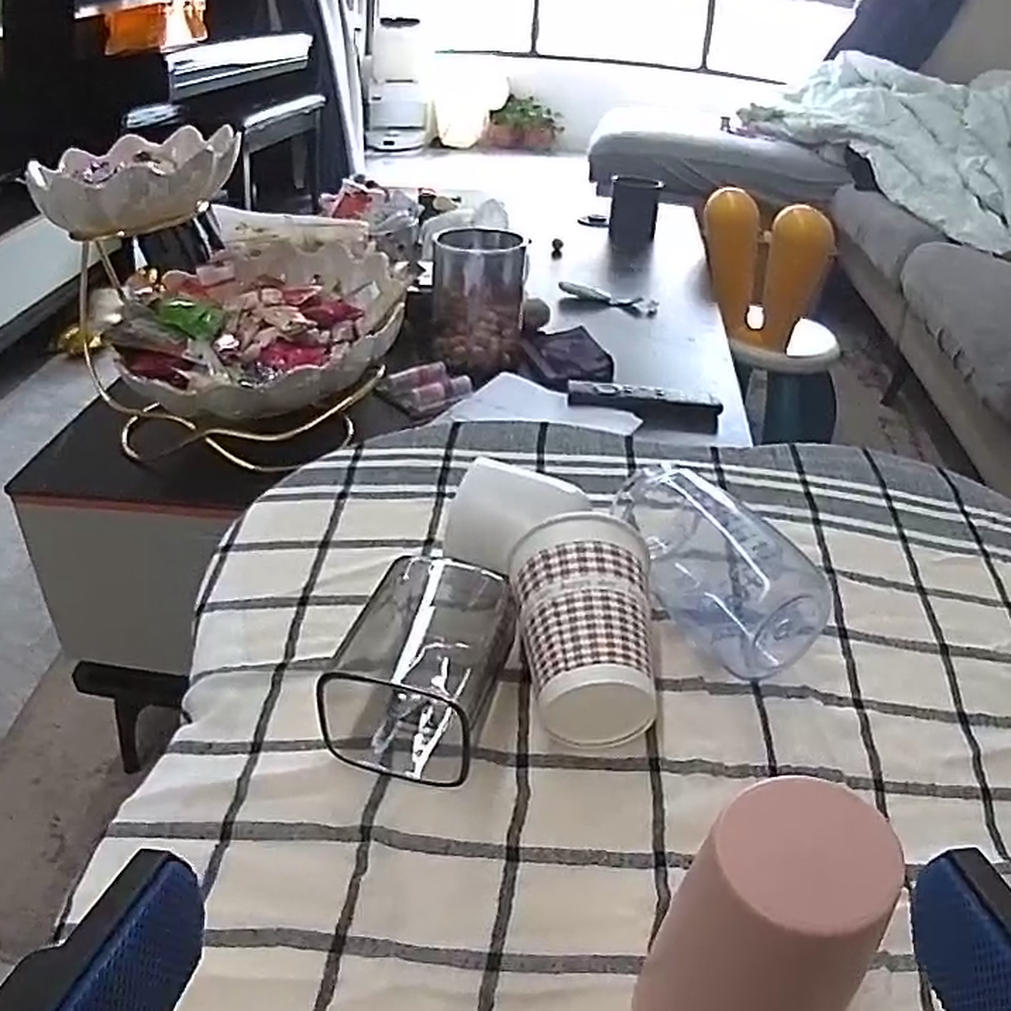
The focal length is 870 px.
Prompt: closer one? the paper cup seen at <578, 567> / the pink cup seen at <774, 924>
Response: Pretty sure it's the pink cup.

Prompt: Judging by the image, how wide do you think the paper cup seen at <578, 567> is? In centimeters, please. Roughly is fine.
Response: Just about 6 cm.

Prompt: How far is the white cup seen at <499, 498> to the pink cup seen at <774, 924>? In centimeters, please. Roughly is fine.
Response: Straight line: 27 cm.

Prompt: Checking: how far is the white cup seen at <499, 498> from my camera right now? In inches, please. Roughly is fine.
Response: 17 in.

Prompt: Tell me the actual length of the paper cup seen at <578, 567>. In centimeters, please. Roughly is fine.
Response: I'd guess 11 cm.

